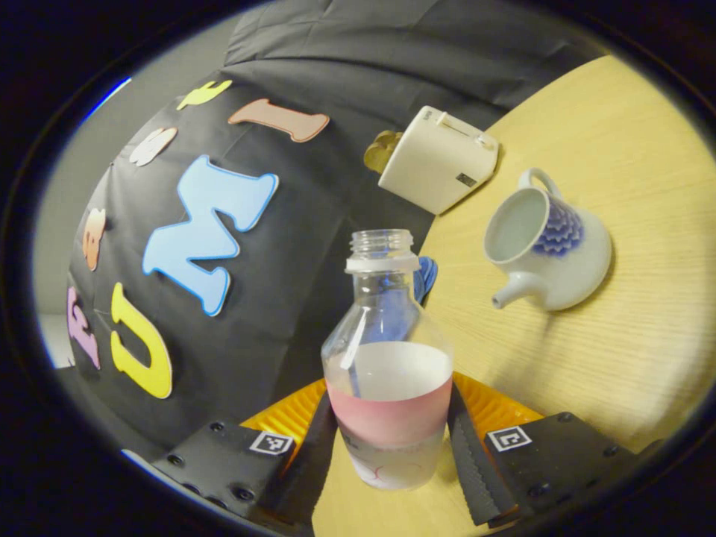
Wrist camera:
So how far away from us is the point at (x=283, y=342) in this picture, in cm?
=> roughly 49.8 cm
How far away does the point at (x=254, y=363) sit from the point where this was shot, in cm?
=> roughly 48.5 cm
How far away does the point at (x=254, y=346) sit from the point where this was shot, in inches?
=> roughly 19.3 in
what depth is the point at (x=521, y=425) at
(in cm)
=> roughly 5.5 cm
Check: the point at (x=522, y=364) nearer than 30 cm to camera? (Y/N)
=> Y
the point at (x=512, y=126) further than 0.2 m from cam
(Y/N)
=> Y
